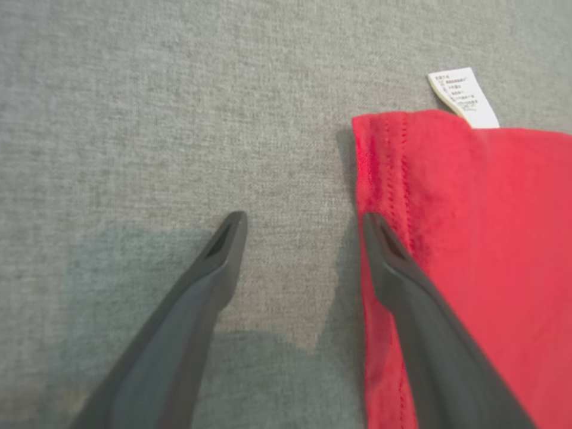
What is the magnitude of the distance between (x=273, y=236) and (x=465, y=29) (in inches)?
5.47

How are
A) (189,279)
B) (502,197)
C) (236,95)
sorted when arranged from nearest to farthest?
1. (189,279)
2. (236,95)
3. (502,197)

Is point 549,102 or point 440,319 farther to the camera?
point 549,102

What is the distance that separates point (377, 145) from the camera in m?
0.107

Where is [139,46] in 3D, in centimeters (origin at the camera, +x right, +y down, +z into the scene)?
(-4.7, -5.5, 9.1)

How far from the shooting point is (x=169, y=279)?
8.8 cm

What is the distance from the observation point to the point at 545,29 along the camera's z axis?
153 mm

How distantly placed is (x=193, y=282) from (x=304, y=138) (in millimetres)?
61

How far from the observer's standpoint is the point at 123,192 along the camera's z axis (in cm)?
8.7

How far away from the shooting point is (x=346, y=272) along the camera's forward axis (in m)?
0.104

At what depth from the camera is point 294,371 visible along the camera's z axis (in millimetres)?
97

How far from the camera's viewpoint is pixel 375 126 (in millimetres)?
107

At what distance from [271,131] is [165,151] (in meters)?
0.035

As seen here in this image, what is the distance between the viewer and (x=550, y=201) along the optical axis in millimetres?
135

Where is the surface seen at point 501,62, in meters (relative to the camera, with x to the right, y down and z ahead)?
(0.110, -0.077, 0.137)

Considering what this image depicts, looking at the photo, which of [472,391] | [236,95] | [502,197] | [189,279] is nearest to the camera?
[472,391]

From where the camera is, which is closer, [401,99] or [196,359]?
[196,359]

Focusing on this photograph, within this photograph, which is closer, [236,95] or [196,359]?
[196,359]

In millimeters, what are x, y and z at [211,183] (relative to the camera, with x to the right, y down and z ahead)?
(-24, -10, 94)

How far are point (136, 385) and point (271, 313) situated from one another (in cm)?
4.6

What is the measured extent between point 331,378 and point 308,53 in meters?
0.118

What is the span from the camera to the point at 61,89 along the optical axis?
8.5cm

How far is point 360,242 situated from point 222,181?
53 millimetres
